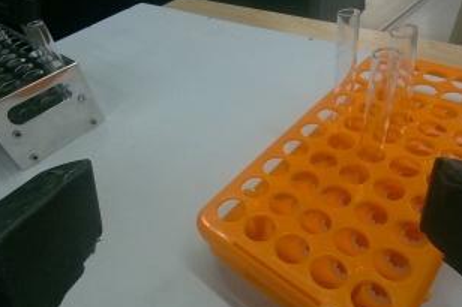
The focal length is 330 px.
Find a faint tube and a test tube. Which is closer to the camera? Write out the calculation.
Faint tube: pixel (386, 56), depth ≈ 17.4 cm
Test tube: pixel (348, 15), depth ≈ 21.8 cm
Comparison: 17.4 < 21.8
Closer to the camera: faint tube
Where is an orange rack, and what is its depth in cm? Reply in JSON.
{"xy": [308, 223], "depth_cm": 19.0}
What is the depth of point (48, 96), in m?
0.32
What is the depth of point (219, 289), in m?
0.22
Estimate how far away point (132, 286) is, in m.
0.23
